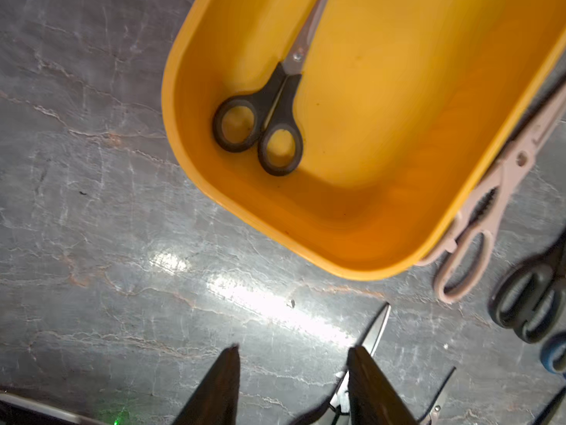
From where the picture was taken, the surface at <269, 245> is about 20 cm away.
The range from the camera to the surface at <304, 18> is 18 cm.
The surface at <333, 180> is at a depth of 20 cm.
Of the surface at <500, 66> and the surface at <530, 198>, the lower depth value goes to the surface at <500, 66>.
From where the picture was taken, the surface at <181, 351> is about 21 cm away.
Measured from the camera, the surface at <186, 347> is 21 cm away.
